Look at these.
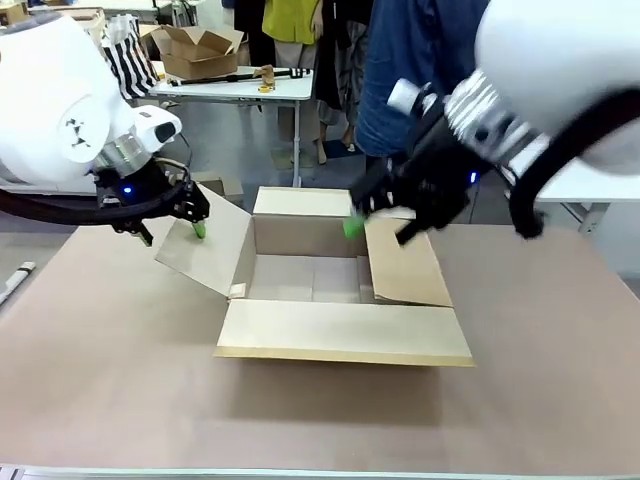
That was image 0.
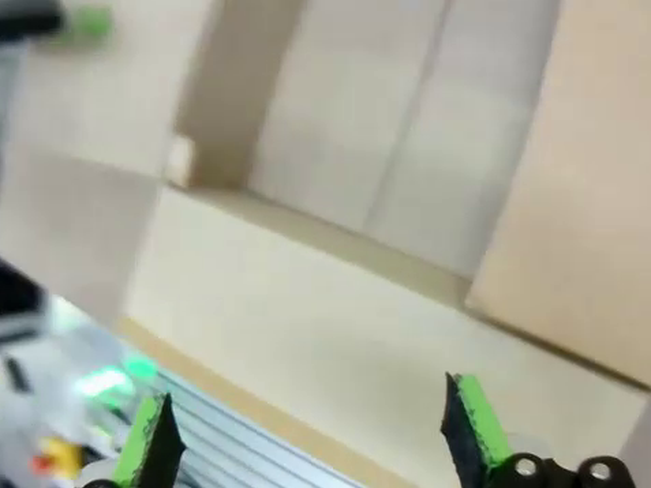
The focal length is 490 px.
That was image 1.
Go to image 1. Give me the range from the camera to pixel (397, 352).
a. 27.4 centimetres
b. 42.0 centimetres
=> a. 27.4 centimetres
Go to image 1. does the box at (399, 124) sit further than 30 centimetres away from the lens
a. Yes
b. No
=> a. Yes
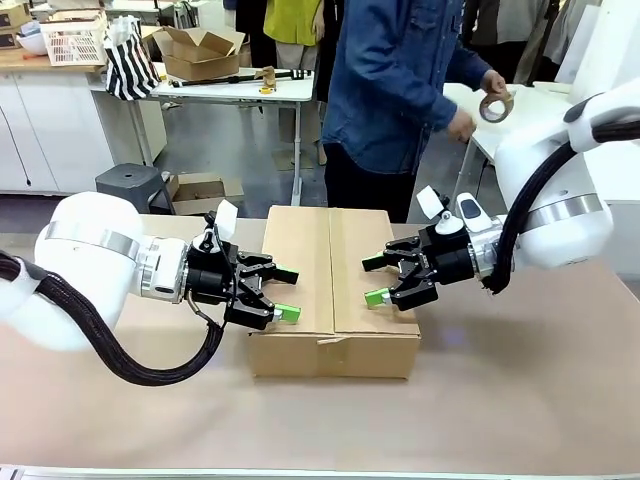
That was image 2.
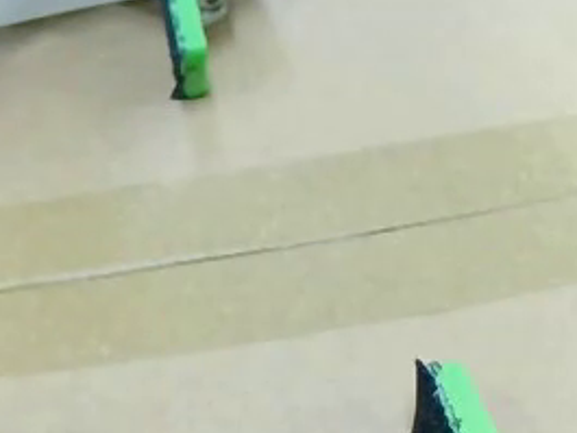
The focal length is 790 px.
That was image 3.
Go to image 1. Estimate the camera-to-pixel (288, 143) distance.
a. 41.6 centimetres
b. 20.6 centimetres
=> a. 41.6 centimetres
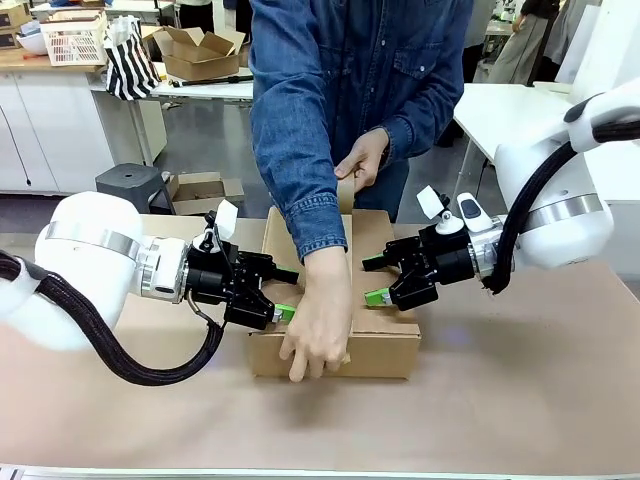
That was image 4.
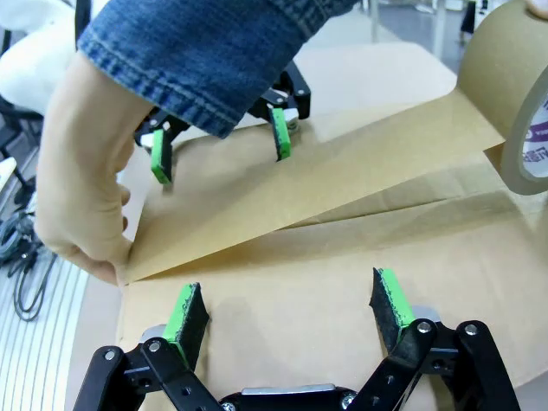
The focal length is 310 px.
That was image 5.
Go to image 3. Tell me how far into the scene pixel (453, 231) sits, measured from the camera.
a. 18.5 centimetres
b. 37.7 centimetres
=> a. 18.5 centimetres
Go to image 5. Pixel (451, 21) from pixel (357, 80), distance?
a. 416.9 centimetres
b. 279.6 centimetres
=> a. 416.9 centimetres
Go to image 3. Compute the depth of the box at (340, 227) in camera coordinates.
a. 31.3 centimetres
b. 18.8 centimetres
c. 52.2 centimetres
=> b. 18.8 centimetres
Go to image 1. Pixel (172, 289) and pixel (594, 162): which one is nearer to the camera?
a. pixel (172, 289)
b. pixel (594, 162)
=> b. pixel (594, 162)
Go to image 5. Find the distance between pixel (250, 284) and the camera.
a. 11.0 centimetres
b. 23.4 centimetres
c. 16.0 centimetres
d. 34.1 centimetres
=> c. 16.0 centimetres
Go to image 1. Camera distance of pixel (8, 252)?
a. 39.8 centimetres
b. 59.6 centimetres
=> b. 59.6 centimetres
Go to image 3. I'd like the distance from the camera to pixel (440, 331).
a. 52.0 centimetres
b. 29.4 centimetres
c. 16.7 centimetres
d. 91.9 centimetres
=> c. 16.7 centimetres
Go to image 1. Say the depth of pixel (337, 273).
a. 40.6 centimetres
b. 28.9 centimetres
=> b. 28.9 centimetres
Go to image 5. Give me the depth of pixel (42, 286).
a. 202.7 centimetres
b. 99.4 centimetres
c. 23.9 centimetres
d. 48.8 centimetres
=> d. 48.8 centimetres
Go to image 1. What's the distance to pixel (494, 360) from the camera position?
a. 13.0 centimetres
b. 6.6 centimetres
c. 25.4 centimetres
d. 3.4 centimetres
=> c. 25.4 centimetres
